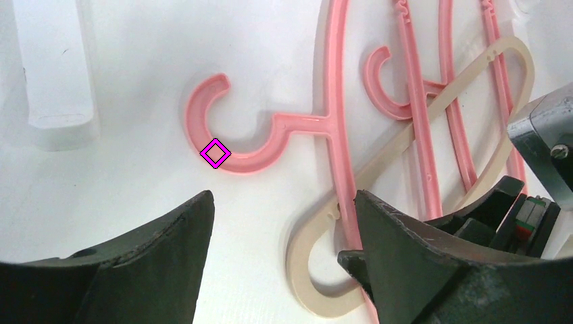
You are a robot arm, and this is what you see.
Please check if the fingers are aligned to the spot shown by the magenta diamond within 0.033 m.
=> no
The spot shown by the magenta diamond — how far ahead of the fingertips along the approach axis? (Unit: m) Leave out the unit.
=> 0.059
